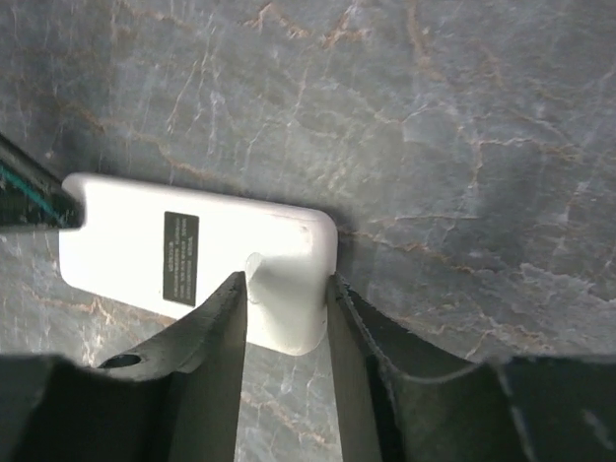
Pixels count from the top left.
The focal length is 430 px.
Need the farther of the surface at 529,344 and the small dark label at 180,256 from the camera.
The small dark label at 180,256, I'd say.
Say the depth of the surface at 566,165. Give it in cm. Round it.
I'd say 13 cm.
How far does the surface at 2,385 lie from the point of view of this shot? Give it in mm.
32 mm, roughly.
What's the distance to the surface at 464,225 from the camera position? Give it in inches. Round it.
That's 6 in.
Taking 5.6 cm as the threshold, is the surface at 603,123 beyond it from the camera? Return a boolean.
True
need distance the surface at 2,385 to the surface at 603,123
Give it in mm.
Close to 151 mm.
